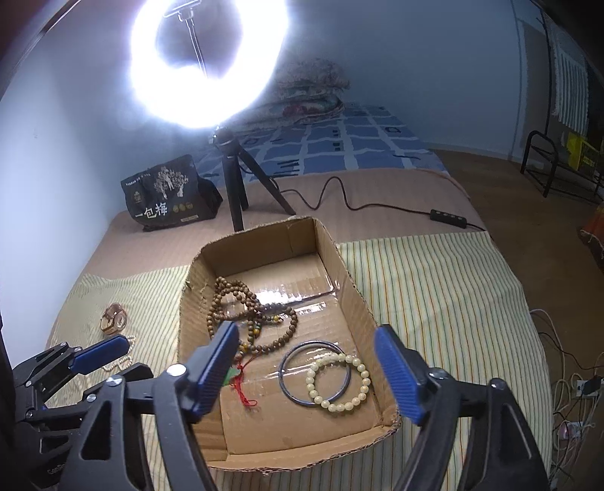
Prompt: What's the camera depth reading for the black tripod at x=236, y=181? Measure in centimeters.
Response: Approximately 33.4 cm.

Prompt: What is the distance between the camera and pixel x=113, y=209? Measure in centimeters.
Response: It's roughly 56.9 cm from the lens.

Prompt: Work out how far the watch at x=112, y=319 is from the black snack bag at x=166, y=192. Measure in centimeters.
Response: roughly 28.4 cm

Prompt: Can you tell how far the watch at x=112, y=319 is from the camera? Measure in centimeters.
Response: About 29.1 cm from the camera.

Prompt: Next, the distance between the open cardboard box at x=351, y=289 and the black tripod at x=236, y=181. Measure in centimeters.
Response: Straight line: 24.2 cm.

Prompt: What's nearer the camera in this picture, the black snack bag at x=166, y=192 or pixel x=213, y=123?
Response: Pixel x=213, y=123 is nearer.

